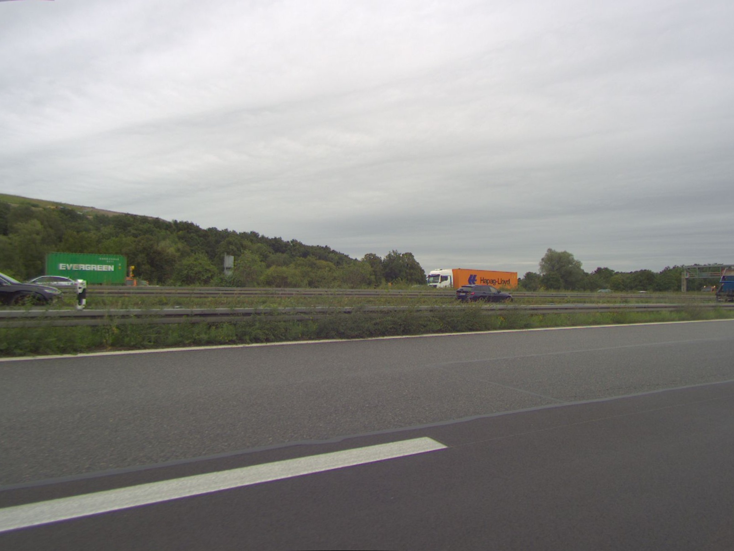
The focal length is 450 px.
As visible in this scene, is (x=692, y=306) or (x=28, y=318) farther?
(x=692, y=306)

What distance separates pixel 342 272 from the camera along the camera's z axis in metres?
35.0

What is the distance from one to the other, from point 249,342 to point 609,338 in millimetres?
9634

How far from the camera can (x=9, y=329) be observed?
783 centimetres

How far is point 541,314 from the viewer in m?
16.6

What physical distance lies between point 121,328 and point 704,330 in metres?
17.6

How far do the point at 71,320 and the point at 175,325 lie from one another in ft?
6.38

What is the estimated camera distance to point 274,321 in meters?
10.3

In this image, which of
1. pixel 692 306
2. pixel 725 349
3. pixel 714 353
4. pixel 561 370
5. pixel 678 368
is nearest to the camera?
pixel 561 370

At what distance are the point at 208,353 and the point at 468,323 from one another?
8476 millimetres

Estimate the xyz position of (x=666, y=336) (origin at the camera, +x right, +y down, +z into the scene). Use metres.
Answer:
(8.87, 1.75, 13.83)

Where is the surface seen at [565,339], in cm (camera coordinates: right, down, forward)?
(524, 163, 1219)

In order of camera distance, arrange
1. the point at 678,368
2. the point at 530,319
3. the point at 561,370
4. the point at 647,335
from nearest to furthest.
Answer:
the point at 561,370, the point at 678,368, the point at 647,335, the point at 530,319

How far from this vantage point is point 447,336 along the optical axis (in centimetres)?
1177

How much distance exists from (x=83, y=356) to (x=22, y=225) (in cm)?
8323

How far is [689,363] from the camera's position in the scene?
914 cm

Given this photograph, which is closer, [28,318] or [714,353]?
[28,318]

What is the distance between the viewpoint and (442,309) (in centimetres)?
1380

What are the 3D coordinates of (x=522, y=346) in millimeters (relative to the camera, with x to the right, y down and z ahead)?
(3506, 1555, 10372)

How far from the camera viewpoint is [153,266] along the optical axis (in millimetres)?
72479

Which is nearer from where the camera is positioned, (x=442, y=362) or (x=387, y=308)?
(x=442, y=362)

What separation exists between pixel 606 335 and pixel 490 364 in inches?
288

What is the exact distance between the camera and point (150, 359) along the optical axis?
7540 mm
